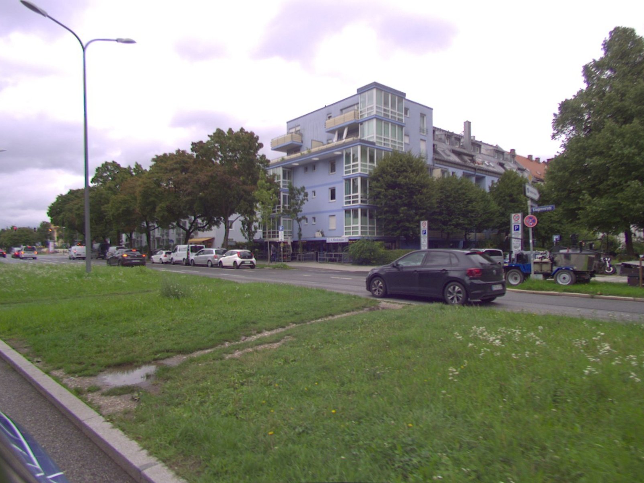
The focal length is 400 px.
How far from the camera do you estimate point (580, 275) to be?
1388cm

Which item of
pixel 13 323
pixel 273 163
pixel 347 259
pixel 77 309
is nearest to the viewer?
pixel 13 323

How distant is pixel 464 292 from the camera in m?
9.38

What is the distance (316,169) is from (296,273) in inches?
732

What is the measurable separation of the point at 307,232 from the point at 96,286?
30.8 m

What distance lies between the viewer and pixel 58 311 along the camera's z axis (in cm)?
769

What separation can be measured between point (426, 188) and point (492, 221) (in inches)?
508

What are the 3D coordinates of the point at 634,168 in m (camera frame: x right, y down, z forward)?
(21.47, -4.91, 26.59)

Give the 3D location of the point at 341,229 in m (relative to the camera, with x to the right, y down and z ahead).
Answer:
(1.98, -1.20, 39.58)

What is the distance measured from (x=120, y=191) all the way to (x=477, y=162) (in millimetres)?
51629

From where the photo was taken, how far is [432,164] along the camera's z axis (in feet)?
145

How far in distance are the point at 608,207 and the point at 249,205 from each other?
29.9 m

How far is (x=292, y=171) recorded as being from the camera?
4598 centimetres

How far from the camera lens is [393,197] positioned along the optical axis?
33932 millimetres

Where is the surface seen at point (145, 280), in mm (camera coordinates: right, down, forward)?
(-6805, 1484, 15916)

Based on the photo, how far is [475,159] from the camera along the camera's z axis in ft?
173

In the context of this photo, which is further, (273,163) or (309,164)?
(273,163)

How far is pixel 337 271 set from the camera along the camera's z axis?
30.1 meters

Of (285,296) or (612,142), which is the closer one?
(285,296)

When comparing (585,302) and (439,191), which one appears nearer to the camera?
(585,302)

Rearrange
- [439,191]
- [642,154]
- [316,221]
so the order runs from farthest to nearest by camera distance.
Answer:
1. [316,221]
2. [439,191]
3. [642,154]

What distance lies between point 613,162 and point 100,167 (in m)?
69.1

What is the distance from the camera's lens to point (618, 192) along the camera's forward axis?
26.7 meters
